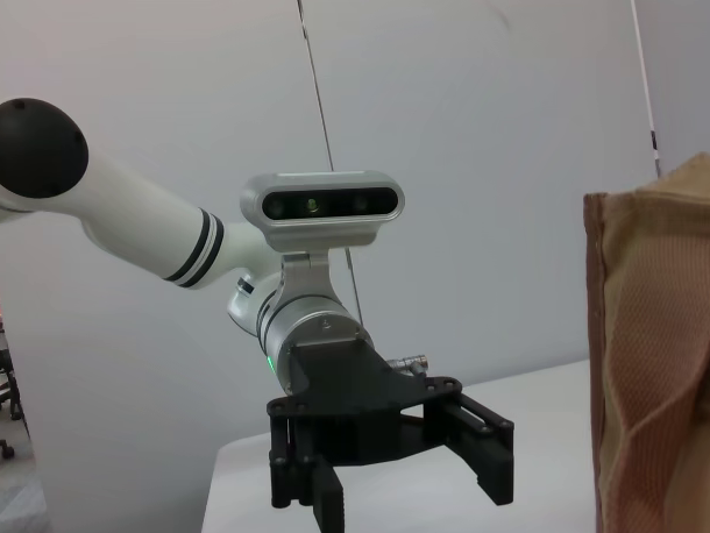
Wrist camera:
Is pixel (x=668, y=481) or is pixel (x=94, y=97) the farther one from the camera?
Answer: Pixel (x=94, y=97).
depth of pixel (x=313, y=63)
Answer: 826 mm.
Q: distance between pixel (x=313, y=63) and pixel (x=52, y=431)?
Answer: 516 mm.
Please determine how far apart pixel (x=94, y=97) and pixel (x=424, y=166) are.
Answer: 383 mm.
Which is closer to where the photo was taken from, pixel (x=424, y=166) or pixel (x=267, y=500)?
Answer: Pixel (x=267, y=500).
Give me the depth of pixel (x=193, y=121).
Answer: 812 mm.
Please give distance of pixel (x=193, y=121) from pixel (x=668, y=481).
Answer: 696 mm.
